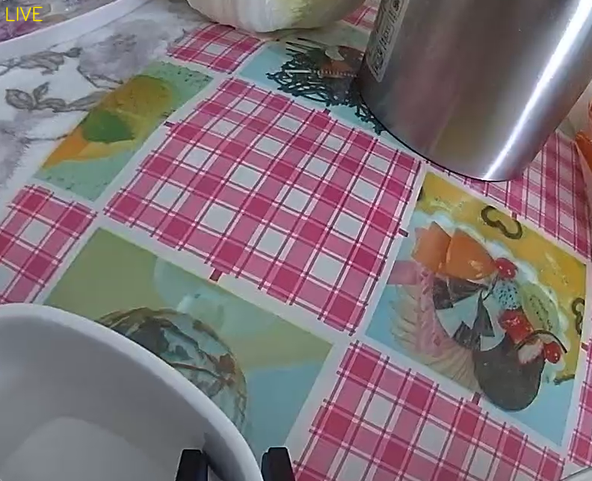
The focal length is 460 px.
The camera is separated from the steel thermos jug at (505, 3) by 18 centimetres.
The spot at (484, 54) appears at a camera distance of 20 centimetres.
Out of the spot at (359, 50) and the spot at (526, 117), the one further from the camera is the spot at (359, 50).
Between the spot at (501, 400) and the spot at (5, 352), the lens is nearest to the spot at (5, 352).
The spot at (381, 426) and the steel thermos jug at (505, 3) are 20 centimetres apart.
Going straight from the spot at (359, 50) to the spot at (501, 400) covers 25 centimetres.
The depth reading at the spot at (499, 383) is 18 centimetres.
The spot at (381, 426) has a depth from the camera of 17 centimetres.
